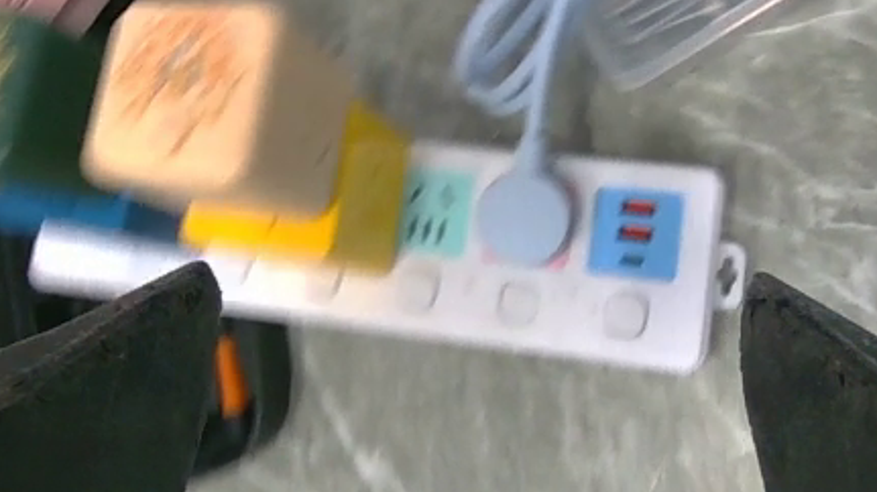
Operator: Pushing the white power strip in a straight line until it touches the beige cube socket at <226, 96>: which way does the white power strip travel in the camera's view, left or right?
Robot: left
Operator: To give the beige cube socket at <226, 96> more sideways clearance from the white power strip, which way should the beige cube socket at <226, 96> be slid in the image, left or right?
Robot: left
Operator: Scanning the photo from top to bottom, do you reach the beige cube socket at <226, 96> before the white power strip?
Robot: yes
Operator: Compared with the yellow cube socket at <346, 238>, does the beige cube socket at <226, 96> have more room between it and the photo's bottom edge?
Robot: yes
